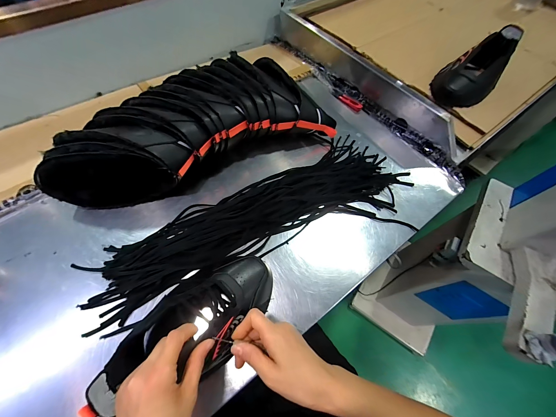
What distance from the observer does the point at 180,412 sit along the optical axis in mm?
230

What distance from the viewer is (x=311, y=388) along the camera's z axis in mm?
248

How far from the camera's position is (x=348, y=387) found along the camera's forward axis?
26.3cm

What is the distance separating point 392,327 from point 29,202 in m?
1.24

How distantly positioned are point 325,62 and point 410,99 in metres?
0.25

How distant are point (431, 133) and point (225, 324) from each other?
555 mm

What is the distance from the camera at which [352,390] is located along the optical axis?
262 mm

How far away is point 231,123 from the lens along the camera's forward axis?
43.2 centimetres

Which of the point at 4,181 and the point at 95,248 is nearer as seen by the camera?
the point at 95,248

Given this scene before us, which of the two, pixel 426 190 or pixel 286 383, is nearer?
pixel 286 383

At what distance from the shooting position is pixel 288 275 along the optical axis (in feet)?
1.33

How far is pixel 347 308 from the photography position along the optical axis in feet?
3.50

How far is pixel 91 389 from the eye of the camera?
24.7 centimetres

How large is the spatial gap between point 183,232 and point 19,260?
0.26 m

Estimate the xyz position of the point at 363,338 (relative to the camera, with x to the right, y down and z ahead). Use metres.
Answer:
(0.374, 0.572, 1.033)

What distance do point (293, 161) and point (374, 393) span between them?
1.346 ft

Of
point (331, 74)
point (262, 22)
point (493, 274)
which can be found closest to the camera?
point (493, 274)

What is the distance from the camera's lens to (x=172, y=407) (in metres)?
0.23

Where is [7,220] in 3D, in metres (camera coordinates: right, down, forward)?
(-0.481, 0.022, 0.419)

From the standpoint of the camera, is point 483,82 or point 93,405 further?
point 483,82

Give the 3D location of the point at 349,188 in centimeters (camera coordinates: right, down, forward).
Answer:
(14.5, -4.0, 47.6)

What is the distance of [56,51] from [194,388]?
0.72 meters

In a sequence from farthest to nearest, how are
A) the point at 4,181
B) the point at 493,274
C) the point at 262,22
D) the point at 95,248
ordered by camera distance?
the point at 262,22, the point at 493,274, the point at 4,181, the point at 95,248
